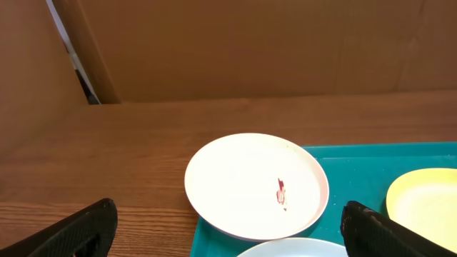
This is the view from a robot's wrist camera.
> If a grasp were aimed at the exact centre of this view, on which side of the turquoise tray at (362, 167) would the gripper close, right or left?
left
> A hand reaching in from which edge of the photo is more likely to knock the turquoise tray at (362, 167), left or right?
right
